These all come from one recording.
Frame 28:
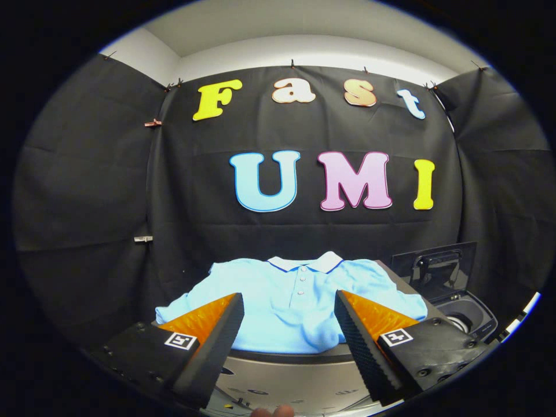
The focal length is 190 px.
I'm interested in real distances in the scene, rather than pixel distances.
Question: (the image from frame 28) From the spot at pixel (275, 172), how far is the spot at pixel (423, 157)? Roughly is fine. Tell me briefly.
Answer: Around 85 centimeters, point to point.

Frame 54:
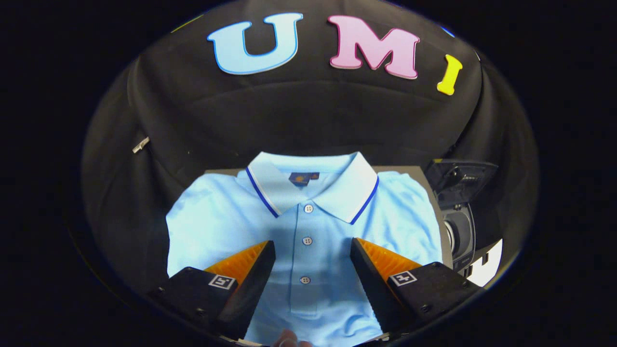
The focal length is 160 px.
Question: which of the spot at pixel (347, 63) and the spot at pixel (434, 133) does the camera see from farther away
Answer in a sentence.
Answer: The spot at pixel (434, 133) sits farther back.

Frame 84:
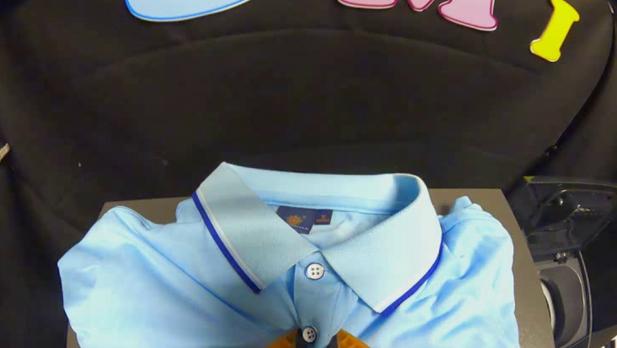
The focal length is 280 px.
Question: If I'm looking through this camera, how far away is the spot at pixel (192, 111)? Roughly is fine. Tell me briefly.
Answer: 61 centimeters, roughly.

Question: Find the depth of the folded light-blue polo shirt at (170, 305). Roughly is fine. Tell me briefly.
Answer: 14 centimeters from the camera.

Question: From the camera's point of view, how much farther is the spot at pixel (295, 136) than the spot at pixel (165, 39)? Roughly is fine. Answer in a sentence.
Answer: The spot at pixel (295, 136) is 26 centimeters farther back.

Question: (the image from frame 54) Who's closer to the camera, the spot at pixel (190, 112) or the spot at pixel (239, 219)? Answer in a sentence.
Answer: The spot at pixel (239, 219) is in front.

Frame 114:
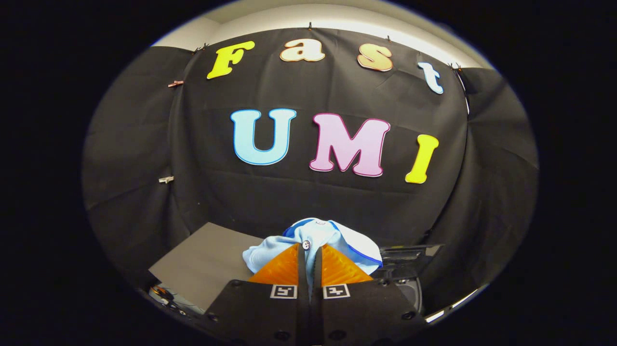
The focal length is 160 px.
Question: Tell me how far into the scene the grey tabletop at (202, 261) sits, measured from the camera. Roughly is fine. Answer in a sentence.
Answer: Its depth is about 26 centimeters.

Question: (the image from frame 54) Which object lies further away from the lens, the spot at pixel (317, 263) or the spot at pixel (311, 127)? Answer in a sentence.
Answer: The farther one is the spot at pixel (311, 127).

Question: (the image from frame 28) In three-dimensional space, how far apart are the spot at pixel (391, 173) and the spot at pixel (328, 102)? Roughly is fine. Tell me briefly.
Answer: Somewhere around 56 centimeters.

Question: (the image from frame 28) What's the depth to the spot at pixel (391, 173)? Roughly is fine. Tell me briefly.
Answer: Roughly 84 centimeters from the viewpoint.

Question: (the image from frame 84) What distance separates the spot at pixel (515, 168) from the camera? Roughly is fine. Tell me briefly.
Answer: Roughly 84 centimeters from the viewpoint.

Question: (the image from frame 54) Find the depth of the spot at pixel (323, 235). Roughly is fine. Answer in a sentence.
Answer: I'd say 16 centimeters.

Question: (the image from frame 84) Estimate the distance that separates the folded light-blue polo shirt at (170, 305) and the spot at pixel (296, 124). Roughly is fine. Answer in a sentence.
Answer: The distance is about 59 centimeters.

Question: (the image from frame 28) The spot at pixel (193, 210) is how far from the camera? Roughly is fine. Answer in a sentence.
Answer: The depth is 95 centimeters.

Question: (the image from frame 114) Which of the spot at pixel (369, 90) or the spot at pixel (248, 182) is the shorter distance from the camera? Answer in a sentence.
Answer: The spot at pixel (369, 90) is closer.

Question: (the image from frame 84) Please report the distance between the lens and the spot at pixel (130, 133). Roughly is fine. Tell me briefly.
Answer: About 62 centimeters.

